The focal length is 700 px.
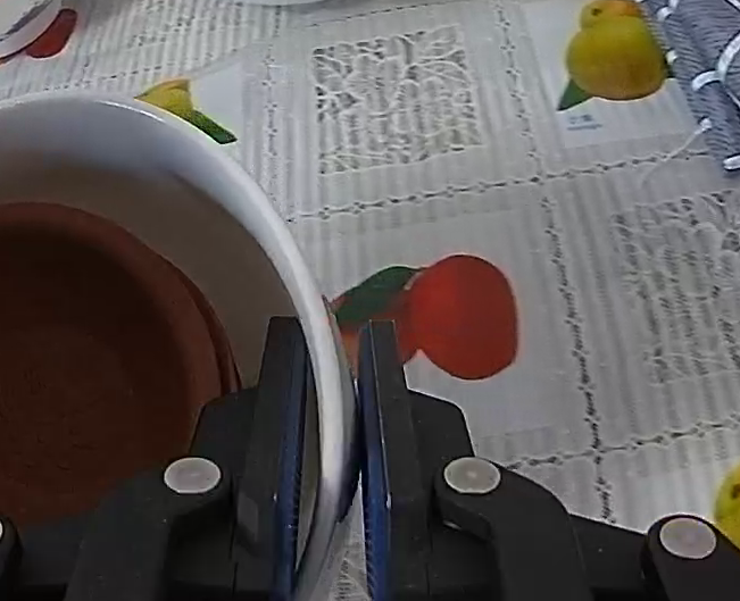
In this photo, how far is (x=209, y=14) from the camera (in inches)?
15.32

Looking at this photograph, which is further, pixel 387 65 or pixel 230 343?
pixel 387 65

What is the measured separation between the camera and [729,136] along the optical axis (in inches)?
10.42

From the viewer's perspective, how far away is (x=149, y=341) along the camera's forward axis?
0.120 metres

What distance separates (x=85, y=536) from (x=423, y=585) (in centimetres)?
3.7

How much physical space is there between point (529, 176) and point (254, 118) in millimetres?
141

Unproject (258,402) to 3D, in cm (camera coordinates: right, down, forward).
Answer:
(-1.5, 1.4, 9.5)

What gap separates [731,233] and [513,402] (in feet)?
0.385

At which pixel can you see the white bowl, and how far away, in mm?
(44, 150), 126 mm

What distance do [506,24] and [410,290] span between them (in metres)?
0.155

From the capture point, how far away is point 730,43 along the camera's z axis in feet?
0.828

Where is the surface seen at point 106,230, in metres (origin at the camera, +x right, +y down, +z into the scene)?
(-0.046, -0.011, 0.117)

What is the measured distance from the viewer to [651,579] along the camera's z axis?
7.0 cm

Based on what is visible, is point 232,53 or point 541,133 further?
point 232,53

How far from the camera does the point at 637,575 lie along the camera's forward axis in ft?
0.241

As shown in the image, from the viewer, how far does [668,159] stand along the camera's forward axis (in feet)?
0.954

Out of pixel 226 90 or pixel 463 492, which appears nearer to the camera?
pixel 463 492

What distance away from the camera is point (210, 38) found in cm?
37.8
